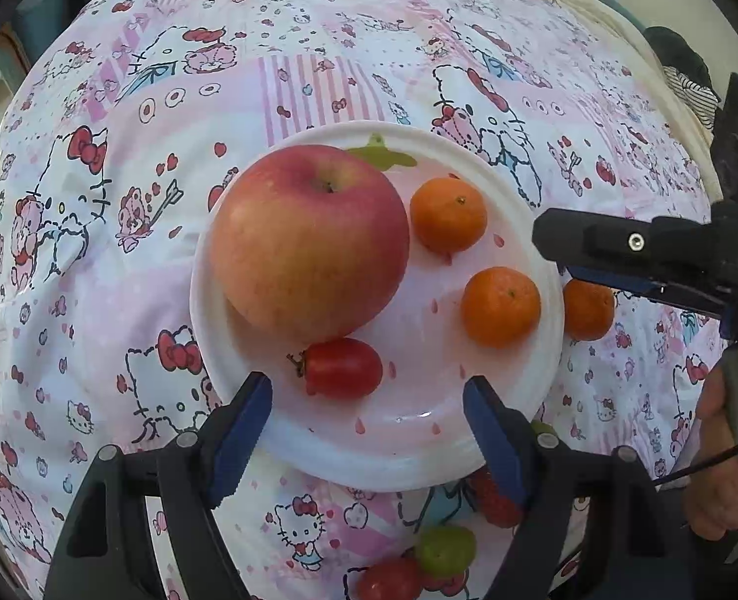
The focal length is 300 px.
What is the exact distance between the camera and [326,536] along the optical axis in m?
0.105

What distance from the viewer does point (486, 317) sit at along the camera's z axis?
0.461 feet

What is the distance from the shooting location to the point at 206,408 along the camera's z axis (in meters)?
0.123

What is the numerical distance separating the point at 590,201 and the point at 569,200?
1.24 inches

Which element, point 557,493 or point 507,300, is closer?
point 557,493

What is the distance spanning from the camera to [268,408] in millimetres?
103

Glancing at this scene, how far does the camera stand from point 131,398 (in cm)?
10.6

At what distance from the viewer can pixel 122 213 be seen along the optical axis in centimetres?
13.2

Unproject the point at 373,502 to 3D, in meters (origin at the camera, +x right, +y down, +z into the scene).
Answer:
(0.002, 0.091, 0.115)

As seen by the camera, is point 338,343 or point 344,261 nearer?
point 344,261

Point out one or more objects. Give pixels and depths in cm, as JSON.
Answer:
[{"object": "plate", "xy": [552, 321], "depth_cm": 15.5}]

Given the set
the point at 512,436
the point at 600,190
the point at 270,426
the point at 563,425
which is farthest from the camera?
the point at 600,190

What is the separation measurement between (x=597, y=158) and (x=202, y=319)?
13.44 inches

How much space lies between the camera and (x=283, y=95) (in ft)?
0.515

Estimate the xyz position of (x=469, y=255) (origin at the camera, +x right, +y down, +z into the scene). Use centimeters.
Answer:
(6.2, -2.7, 17.9)

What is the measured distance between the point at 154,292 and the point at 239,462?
9.2 cm

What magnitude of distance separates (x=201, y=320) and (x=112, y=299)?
5.7cm

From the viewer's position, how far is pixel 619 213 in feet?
0.673
